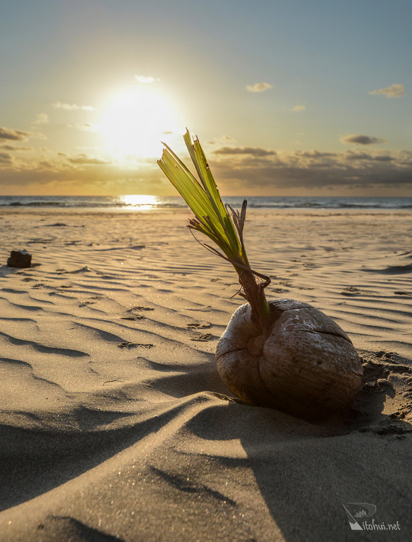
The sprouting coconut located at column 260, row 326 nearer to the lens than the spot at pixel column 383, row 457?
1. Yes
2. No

2

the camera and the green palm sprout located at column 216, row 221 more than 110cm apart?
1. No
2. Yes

1

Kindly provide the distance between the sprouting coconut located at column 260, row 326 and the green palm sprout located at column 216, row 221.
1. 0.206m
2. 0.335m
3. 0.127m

1

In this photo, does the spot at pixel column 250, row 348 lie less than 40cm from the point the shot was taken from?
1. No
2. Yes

1

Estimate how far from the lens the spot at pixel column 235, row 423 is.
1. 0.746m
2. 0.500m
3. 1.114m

1

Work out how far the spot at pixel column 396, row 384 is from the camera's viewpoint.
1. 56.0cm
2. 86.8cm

2

